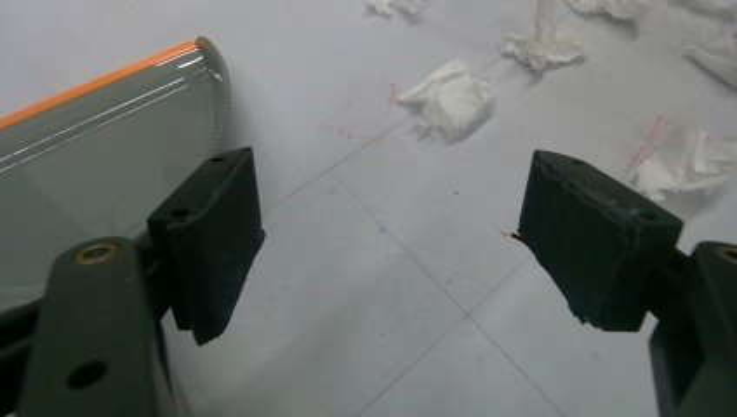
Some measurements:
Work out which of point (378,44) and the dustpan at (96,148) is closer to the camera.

The dustpan at (96,148)

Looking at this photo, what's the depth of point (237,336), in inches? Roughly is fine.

About 6 inches

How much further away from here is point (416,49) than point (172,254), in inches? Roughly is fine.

About 6 inches

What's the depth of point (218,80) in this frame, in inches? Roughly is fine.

About 8 inches

